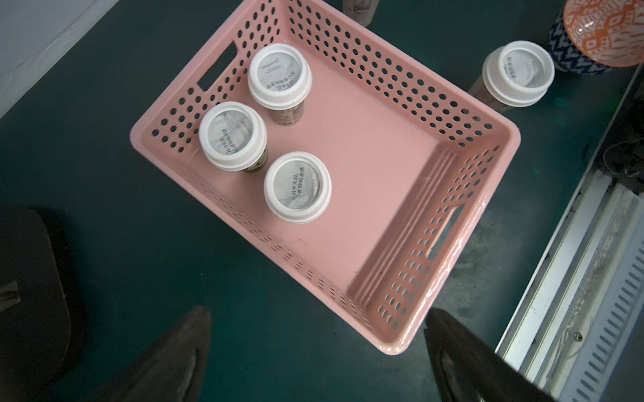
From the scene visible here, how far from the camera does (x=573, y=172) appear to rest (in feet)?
1.011

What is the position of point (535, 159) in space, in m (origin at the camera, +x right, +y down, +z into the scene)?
(0.300, -0.047, 0.311)

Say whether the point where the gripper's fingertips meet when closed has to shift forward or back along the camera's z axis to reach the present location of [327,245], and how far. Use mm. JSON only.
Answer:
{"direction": "forward", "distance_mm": 194}

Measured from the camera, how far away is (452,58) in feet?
1.103

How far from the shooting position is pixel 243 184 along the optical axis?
0.300m

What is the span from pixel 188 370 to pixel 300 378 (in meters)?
0.235

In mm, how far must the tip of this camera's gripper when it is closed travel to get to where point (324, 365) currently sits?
224

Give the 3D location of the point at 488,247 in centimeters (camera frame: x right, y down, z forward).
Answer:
(22.0, 6.3, 29.2)

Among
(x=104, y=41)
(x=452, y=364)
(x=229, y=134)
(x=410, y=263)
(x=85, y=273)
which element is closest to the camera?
(x=452, y=364)

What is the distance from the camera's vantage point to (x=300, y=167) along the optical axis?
0.765 ft

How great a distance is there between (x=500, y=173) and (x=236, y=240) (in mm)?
305

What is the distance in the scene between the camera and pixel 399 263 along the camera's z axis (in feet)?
0.929

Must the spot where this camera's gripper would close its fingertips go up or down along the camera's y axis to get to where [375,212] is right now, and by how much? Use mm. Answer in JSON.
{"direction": "up", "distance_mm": 29}

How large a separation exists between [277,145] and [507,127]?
0.865 feet

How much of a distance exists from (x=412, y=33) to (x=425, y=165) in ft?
0.641

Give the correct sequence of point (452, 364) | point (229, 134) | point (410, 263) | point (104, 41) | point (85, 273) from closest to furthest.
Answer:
point (452, 364), point (229, 134), point (410, 263), point (85, 273), point (104, 41)

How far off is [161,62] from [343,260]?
14.73 inches

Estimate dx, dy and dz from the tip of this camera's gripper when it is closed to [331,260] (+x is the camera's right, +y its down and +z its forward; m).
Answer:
(0.016, 0.027, 0.191)

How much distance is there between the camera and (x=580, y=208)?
0.298 m

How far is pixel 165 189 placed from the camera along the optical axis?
30.4 cm

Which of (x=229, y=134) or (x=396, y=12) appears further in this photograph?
(x=396, y=12)

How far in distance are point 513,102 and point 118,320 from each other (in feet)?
1.734

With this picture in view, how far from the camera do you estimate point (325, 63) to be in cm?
32.3

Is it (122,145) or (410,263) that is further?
(122,145)

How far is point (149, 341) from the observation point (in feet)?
0.900

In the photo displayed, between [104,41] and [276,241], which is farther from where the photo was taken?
[104,41]

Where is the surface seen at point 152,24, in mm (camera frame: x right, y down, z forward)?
(-253, -243, 341)
